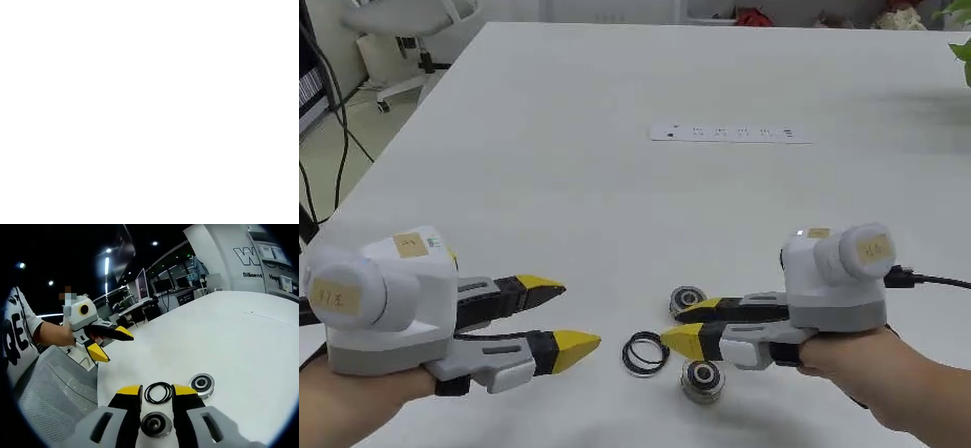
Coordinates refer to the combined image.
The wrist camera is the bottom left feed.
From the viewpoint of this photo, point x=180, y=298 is 75.5 in away.
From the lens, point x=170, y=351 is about 10.5 in away.
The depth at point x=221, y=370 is 5.7 in.
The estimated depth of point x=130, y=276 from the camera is 163.3 in.
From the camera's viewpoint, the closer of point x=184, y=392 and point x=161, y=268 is point x=184, y=392.
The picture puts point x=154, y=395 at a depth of 6.4 in.
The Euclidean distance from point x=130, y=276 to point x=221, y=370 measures 208.3 in.
